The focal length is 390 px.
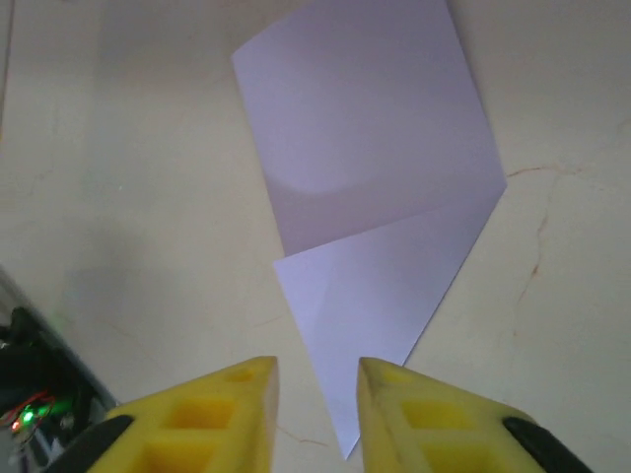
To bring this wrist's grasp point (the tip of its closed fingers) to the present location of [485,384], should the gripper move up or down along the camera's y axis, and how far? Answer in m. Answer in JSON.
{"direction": "down", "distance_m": 0.020}

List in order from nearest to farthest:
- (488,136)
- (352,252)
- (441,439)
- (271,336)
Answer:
(441,439) < (488,136) < (352,252) < (271,336)

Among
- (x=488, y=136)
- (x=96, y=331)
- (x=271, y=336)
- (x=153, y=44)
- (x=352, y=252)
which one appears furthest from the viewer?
(x=96, y=331)

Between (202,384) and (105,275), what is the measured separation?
296 millimetres

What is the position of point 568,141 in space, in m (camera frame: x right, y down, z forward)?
(0.084, -0.031, 0.126)

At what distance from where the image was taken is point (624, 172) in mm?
117

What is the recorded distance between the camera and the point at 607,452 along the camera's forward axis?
0.118 meters

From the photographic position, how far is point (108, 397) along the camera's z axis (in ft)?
1.051

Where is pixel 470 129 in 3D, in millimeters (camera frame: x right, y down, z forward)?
(59, -40, 146)

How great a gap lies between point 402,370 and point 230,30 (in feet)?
0.746

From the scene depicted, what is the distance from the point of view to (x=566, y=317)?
125 millimetres

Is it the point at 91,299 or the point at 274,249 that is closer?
the point at 274,249

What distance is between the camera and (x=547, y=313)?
12.9 cm

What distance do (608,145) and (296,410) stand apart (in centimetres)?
17.1

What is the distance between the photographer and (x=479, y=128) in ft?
0.471

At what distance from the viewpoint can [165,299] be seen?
0.889 ft

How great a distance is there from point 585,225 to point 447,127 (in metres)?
0.059

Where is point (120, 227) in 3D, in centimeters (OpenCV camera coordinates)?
(-15.7, -0.8, 31.3)

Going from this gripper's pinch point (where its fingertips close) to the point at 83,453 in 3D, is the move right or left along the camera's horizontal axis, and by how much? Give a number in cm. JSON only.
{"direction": "left", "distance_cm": 3.4}

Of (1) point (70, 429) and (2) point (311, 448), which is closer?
(2) point (311, 448)

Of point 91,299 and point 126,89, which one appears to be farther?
point 91,299

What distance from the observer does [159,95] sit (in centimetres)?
28.2

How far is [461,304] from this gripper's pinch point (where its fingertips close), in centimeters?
7.6

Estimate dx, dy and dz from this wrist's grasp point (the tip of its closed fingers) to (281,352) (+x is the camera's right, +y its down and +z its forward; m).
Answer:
(-0.018, 0.027, 0.108)

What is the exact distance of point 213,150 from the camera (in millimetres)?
241

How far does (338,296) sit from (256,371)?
10.2cm

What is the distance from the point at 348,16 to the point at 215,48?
0.330 ft
